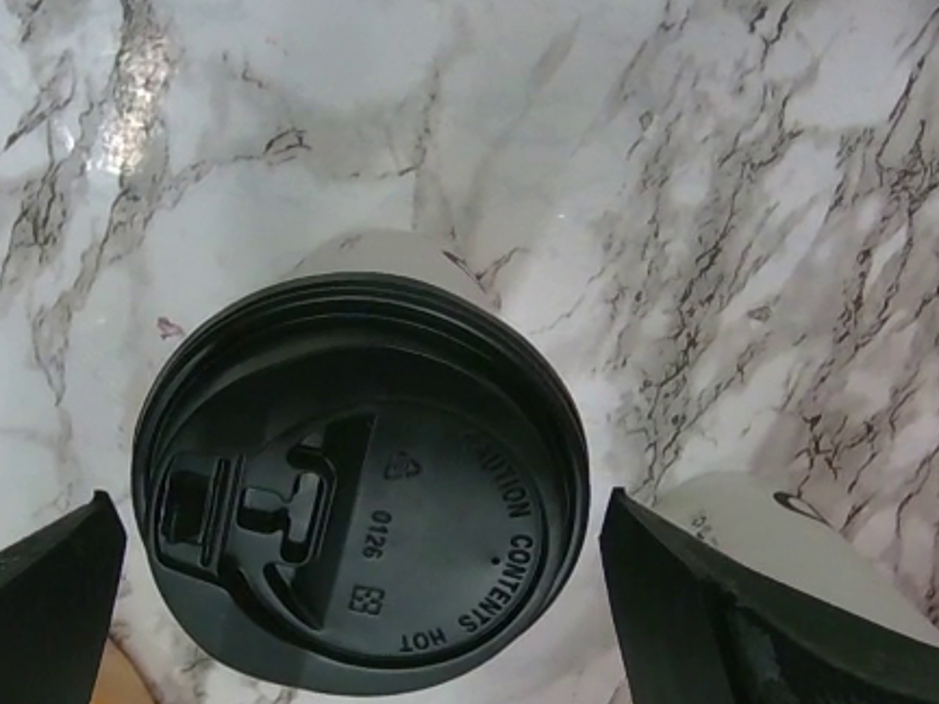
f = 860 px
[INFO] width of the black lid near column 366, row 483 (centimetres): 8.5
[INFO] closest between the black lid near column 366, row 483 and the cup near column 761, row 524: black lid
